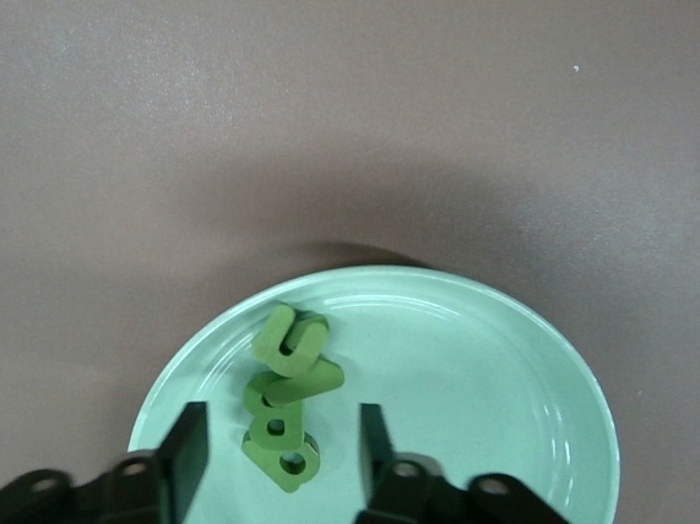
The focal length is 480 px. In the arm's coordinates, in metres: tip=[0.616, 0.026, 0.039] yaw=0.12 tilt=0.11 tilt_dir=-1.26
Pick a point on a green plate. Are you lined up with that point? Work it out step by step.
Green plate: pixel (481, 387)
Going straight down, the gripper lands at: (284, 406)
Gap right in the picture ≈ 0.084 m
Gap up in the picture ≈ -0.001 m
Picture right, in the arm's axes = (cos(yaw), sin(yaw)) = (cos(0.12), sin(0.12)) = (0.993, 0.120)
Picture up, in the arm's axes = (-sin(yaw), cos(yaw)) = (-0.120, 0.993)
Move = gap right × picture right + gap up × picture up = 0.084 × (0.993, 0.120) + (-0.001) × (-0.120, 0.993) = (0.084, 0.009) m
New position = tip + move = (0.616, 0.026) + (0.084, 0.009) = (0.700, 0.035) m
Length of the move = √(0.084² + 0.009²) = 0.084 m
Lined up (within 0.02 m)? 0.084 ≥ 0.02, so no
